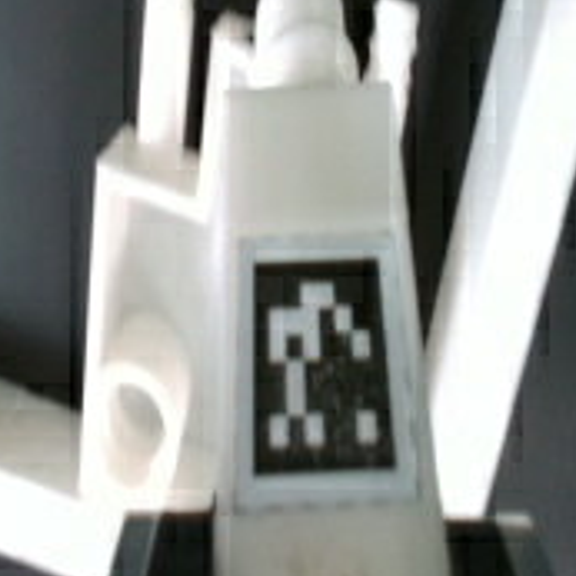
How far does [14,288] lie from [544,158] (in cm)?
18.7

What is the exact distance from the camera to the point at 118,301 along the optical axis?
0.633 feet

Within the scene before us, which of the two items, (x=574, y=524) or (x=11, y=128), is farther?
(x=574, y=524)

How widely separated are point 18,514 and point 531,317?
18.2 cm

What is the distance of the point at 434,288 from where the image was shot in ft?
0.650

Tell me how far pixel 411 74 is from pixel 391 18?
0.060ft

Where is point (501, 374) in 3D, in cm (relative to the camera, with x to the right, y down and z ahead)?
(7.0, 1.6, 17.2)

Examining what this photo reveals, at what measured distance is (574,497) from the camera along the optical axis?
216mm

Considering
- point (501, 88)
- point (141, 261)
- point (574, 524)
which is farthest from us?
point (574, 524)

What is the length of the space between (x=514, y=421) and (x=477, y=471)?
0.127ft

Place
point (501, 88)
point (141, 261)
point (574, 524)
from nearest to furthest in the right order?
1. point (501, 88)
2. point (141, 261)
3. point (574, 524)

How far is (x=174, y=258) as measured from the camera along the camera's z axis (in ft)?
0.631

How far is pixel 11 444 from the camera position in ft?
0.651

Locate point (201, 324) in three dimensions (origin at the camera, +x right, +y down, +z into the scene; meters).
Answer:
(-0.033, 0.008, 0.198)

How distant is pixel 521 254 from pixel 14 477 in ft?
0.590

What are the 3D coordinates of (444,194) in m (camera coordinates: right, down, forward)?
(0.057, -0.019, 0.190)

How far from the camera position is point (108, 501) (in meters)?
0.191

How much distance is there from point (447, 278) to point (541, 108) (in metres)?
0.048

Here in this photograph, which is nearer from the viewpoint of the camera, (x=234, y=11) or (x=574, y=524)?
(x=234, y=11)

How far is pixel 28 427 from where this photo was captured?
0.203 metres

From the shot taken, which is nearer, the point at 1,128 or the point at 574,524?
the point at 1,128

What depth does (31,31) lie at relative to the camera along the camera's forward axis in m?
0.182

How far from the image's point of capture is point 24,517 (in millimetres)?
193
